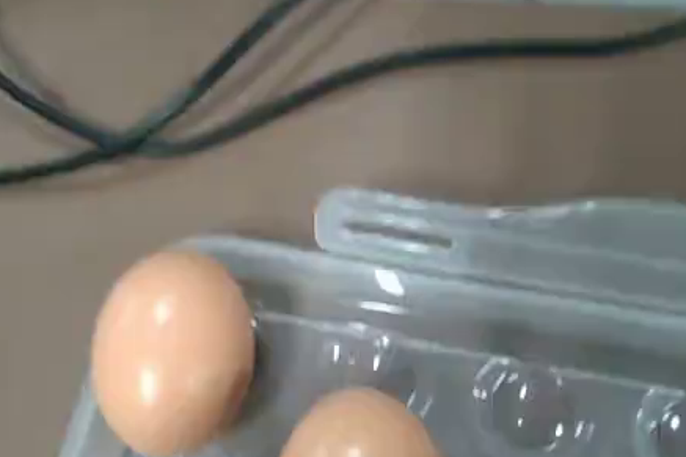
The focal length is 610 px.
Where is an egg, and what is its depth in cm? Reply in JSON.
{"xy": [173, 344], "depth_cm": 16.0}
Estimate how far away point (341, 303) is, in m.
0.194
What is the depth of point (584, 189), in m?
0.201
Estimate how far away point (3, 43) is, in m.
0.237
